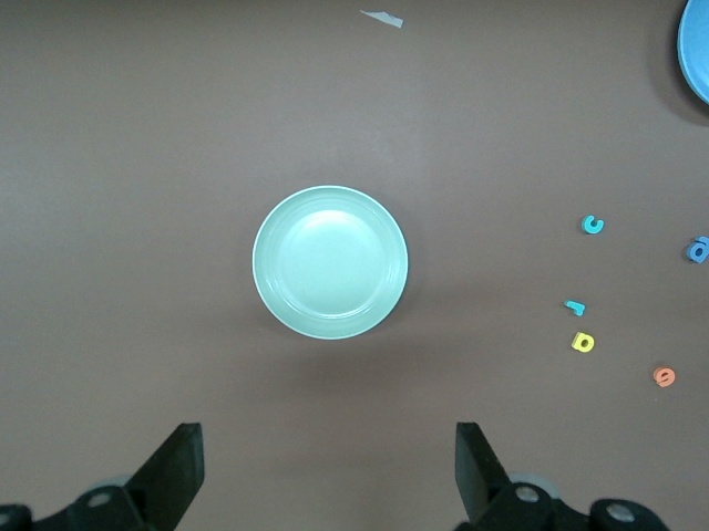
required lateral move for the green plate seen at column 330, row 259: Left
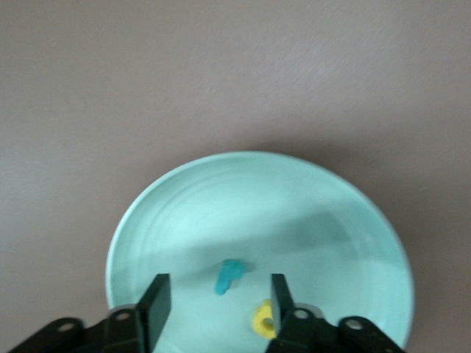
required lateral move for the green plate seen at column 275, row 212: Right
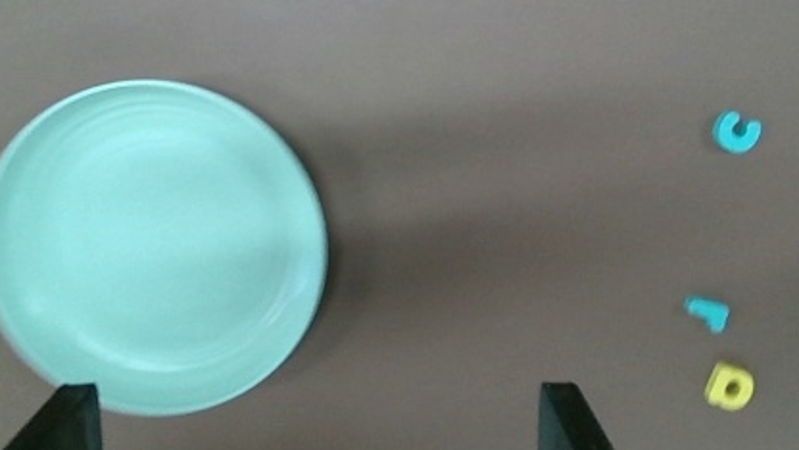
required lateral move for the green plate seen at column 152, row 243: Left
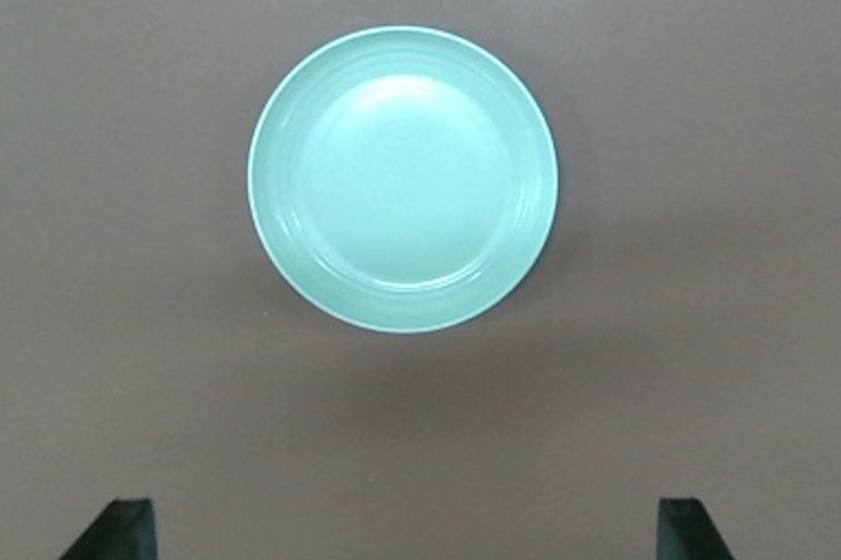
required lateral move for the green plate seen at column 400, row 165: Left
